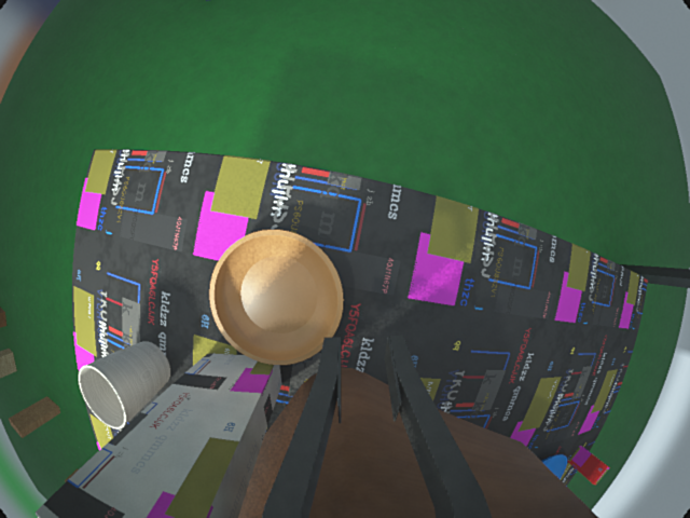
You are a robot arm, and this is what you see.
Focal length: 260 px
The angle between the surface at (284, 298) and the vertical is 90 deg.
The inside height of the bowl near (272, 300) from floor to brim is 22 millimetres.
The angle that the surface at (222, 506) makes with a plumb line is 0 deg.
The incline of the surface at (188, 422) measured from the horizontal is 90 deg.
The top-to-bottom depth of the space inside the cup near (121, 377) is 82 millimetres.
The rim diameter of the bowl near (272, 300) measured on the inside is 103 millimetres.
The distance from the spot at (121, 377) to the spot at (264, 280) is 161 millimetres.
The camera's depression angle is 86 deg.
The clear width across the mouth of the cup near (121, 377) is 60 millimetres.
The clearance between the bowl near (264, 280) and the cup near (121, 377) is 95 millimetres.
